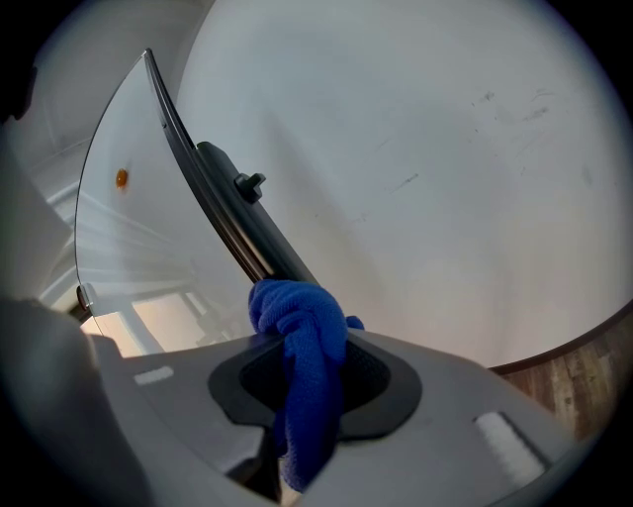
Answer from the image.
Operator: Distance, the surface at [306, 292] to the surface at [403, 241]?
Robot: 36.3 cm
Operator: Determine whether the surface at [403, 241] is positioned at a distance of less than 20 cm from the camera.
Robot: No
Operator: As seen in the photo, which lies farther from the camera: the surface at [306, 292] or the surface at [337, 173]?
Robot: The surface at [337, 173]
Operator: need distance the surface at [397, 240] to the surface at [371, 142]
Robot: 26.0 cm
